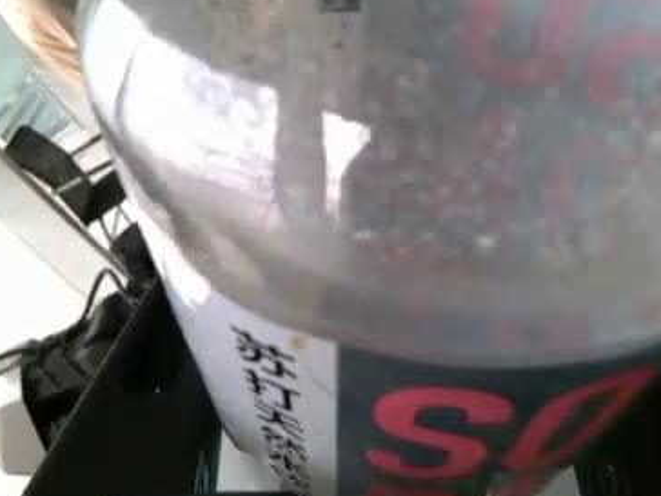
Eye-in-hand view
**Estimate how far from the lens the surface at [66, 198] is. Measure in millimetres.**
1882 mm

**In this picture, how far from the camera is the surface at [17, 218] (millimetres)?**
1854 mm

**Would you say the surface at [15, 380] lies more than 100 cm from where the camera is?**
no

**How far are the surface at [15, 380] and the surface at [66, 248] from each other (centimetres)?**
153.5 cm

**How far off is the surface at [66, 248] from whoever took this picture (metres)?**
1.933 m

